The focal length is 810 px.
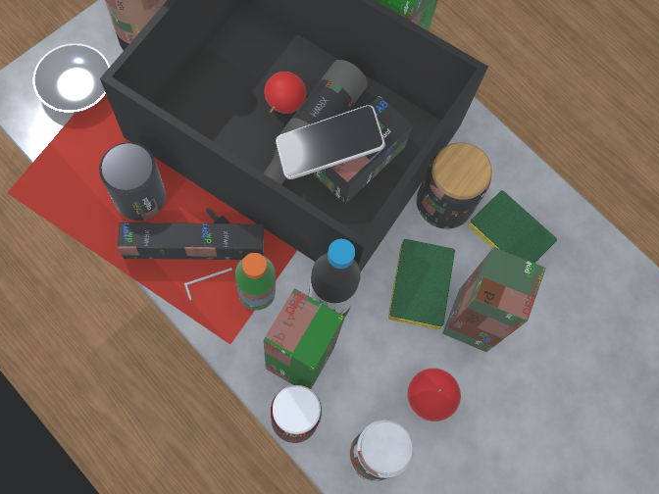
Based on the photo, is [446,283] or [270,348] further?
[446,283]

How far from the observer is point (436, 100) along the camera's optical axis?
117.8 cm

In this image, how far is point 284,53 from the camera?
1237 millimetres

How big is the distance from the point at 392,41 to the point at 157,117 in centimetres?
34.2

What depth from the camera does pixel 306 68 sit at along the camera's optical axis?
1.23 meters

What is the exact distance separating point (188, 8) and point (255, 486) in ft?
3.57

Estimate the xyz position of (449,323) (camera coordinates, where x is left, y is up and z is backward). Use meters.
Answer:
(-0.159, -0.102, -1.081)

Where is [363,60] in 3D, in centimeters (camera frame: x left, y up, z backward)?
(-5.0, 27.6, -120.2)

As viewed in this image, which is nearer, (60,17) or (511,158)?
(511,158)

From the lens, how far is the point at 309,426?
0.96 metres

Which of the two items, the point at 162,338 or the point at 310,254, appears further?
the point at 162,338

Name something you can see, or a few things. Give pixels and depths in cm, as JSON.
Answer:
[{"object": "can", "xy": [132, 180], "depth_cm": 104.3}, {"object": "phone", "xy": [329, 142], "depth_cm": 109.8}, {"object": "box", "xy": [189, 240], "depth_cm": 108.7}]

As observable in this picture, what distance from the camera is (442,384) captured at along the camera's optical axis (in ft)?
3.40

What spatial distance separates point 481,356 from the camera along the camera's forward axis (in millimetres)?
1113

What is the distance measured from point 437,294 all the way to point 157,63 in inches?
19.75

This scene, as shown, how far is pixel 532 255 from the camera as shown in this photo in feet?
3.73

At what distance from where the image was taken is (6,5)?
2116 millimetres

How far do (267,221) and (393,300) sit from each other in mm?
204
